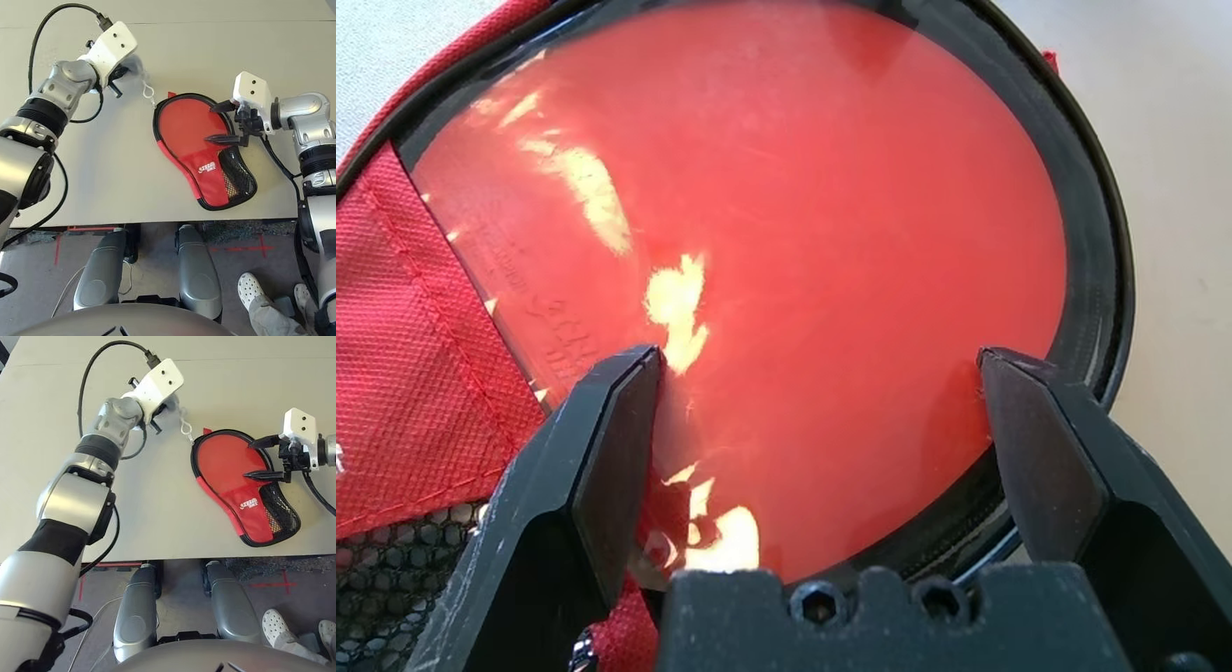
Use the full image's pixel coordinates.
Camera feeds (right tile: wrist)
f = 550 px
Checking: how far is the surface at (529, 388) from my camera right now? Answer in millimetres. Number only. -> 111
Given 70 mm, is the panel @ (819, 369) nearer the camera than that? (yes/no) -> no
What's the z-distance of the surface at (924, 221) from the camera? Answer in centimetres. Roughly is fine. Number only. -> 14
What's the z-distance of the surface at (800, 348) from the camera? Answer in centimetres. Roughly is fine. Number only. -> 13
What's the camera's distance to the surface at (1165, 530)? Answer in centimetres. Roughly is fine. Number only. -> 7
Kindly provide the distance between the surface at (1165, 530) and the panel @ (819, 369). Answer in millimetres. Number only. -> 72
